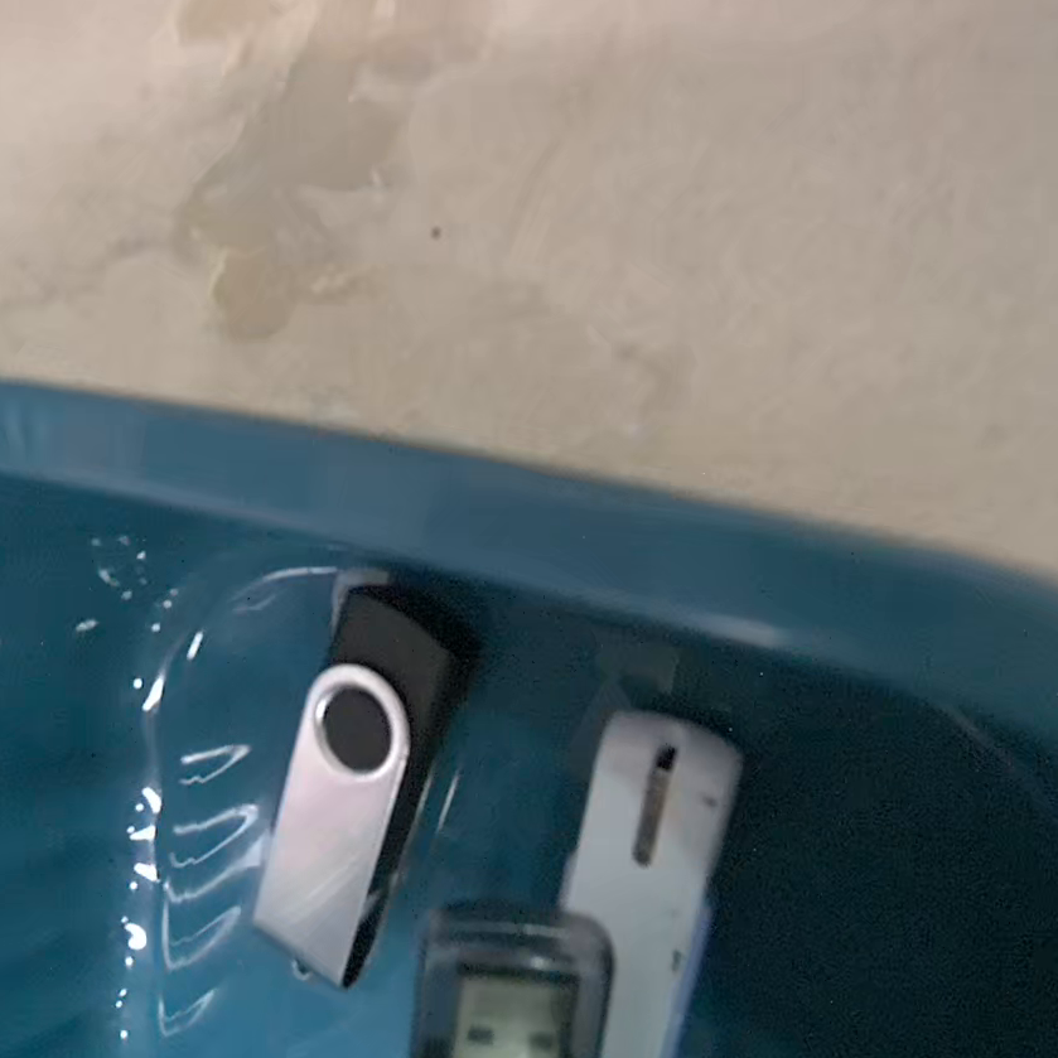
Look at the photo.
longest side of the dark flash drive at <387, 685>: 5.0 centimeters
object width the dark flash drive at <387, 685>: 1.8 centimeters
